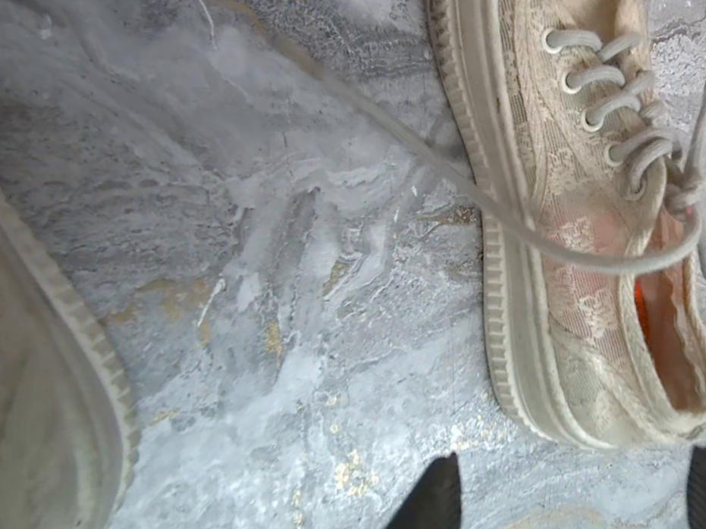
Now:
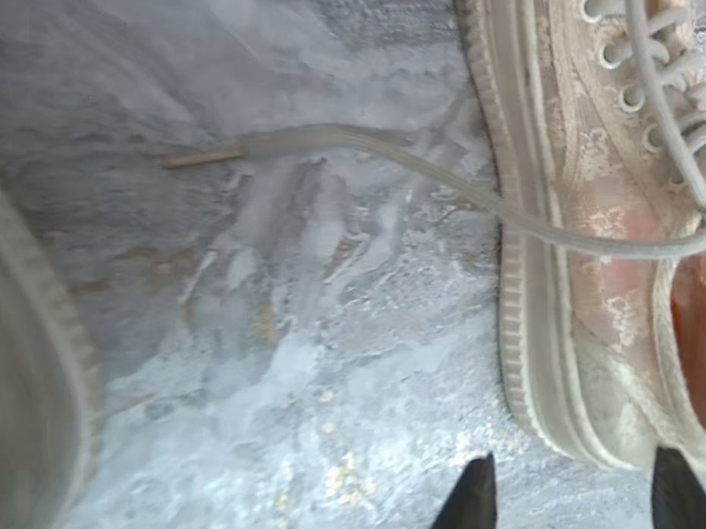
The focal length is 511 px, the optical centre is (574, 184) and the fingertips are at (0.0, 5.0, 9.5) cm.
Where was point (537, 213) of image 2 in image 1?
[514, 224]
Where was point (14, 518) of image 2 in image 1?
[79, 519]
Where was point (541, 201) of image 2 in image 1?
[516, 214]
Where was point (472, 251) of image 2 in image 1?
[456, 261]
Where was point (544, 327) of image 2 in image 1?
[525, 325]
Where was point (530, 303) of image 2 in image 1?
[511, 305]
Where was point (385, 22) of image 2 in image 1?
[366, 59]
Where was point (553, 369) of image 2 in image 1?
[534, 363]
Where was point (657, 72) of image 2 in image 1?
[613, 94]
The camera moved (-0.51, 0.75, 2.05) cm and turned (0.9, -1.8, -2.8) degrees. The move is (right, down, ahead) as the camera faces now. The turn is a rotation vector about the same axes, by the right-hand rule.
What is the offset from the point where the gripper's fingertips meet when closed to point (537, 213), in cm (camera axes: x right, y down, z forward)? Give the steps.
Match in image 1: (514, 224)
Lens distortion: small
With the camera's turn undone = (514, 224) rotated by (-0.9, 1.8, 2.8) degrees = (528, 229)
Disparity in y = 229 - 213 = 16 px
Pixels from centre = 229 - 184 = 45 px
Depth = (focal length × move down - pixels from centre × move ahead) / disparity = (511 × 0.75 - 45 × 2.05) / 16 = (383.25 - 92.25) / 16 = 291 / 16 = 18.2 cm
Right of the camera = (x - centre x) × depth / focal length = (537 - 574) × 18.2 / 511 = -1.3 cm
Down from the camera = (y - centre y) × depth / focal length = (213 - 184) × 18.2 / 511 = 1.0 cm
Offset = (right, down, depth) - fingertips = (-1.3, 1.0, 18.2) - (0.0, 5.0, 9.5) = (-1.3, -4.0, 8.7) cm
Between the fingers? no
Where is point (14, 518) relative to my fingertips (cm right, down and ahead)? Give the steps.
Match in image 1: (79, 519)
Lens distortion: small
With the camera's turn undone = (79, 519) rotated by (-0.9, 1.8, 2.8) degrees = (89, 497)
Disparity in x = 89 - 14 = 75 px
Pixels from centre = 89 - 574 = -485 px
Depth = (focal length × move right - pixels from centre × move ahead) / disparity = (511 × (-0.51) - (-485) × 2.05) / 75 = (-260.61 - (-994.25)) / 75 = 733.64 / 75 = 9.8 cm
Right of the camera ≈ -10.8 cm
Down from the camera ≈ 6.0 cm
Offset = (right, down, depth) - fingertips = (-10.8, 6.0, 9.8) - (0.0, 5.0, 9.5) = (-10.8, 1.0, 0.3) cm
Between the fingers? no
